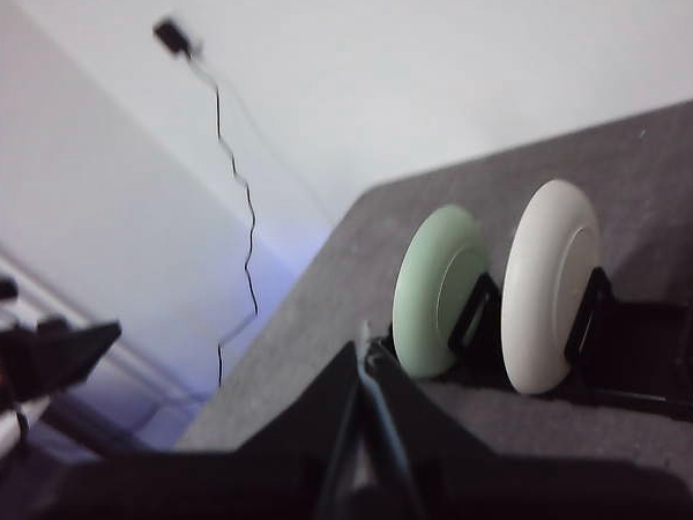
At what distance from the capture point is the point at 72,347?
412mm

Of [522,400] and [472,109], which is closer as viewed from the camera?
[522,400]

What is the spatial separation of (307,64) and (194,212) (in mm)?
780

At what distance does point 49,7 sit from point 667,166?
1466 mm

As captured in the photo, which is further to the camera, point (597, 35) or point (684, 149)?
point (597, 35)

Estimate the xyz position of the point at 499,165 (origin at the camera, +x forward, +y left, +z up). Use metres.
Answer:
(0.913, -0.271, 0.167)

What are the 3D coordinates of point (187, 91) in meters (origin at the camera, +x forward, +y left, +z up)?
(1.354, 0.408, 0.433)

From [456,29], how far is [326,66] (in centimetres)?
30.4

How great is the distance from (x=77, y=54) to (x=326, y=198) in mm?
816

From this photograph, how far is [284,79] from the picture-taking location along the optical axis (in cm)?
112.5

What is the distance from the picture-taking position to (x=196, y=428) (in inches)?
36.85

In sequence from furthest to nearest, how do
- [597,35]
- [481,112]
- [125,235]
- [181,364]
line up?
[181,364]
[125,235]
[481,112]
[597,35]

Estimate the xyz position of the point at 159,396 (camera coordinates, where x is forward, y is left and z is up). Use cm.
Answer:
(177.7, 62.3, -45.8)

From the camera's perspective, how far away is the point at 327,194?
136.3 centimetres

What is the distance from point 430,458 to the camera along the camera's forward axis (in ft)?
0.24

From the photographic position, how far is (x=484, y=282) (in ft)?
2.01

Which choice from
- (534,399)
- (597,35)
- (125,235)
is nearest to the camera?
(534,399)

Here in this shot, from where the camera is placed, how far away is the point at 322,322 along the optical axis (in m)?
0.92

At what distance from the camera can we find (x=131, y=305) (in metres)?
1.68

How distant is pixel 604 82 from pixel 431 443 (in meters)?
0.82

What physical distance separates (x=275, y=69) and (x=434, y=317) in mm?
779

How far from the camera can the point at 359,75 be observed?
1.00 meters

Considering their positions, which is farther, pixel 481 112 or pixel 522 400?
pixel 481 112
